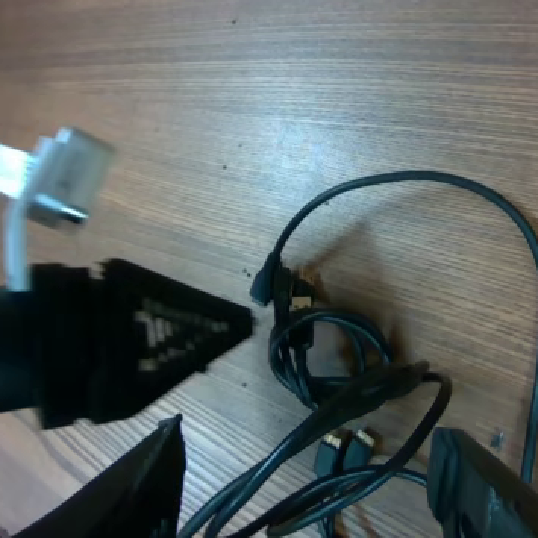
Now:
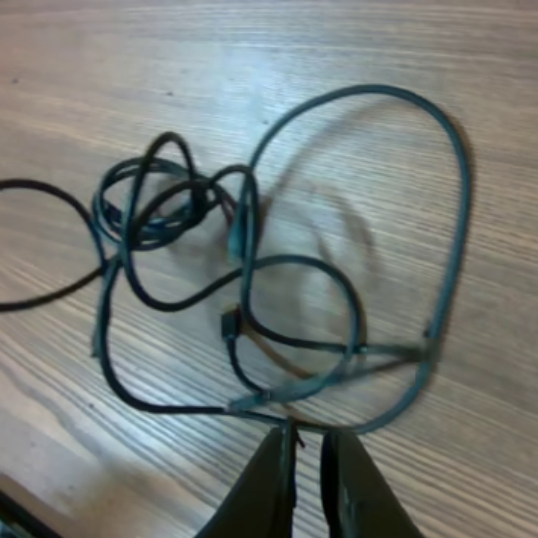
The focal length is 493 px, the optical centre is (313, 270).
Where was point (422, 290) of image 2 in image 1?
[504, 402]
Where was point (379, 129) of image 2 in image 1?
[454, 218]
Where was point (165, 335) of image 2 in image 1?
[212, 422]
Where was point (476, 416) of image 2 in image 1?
out of view
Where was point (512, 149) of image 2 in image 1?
out of view
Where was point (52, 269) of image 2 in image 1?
hidden
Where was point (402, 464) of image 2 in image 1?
out of view
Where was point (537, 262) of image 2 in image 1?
out of view
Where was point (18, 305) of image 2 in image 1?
hidden
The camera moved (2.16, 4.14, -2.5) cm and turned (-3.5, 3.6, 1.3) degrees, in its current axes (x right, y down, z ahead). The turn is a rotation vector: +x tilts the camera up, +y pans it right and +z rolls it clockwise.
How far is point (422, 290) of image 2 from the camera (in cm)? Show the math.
Match in image 1: (504, 402)
Lens distortion: small
Corrected for the turn = (504, 402) rotated by (3.5, -3.6, -1.3) degrees = (469, 364)
Parallax in y = 364 - 290 = 74 px
Pixels from centre = 364 - 270 = 94 px
Depth = (focal length × move down - pixels from centre × move ahead) / parallax = (493 × 4.14 - 94 × (-2.5)) / 74 = (2041.02 - (-235)) / 74 = 2276.02 / 74 = 30.8 cm
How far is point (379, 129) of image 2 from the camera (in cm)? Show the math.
Match in image 1: (454, 218)
Lens distortion: small
Corrected for the turn = (454, 218) rotated by (3.5, -3.6, -1.3) degrees = (421, 186)
Parallax in y = 186 - 129 = 57 px
Pixels from centre = 186 - 270 = -84 px
Depth = (focal length × move down - pixels from centre × move ahead) / parallax = (493 × 4.14 - (-84) × (-2.5)) / 57 = (2041.02 - 210) / 57 = 1831.02 / 57 = 32.1 cm
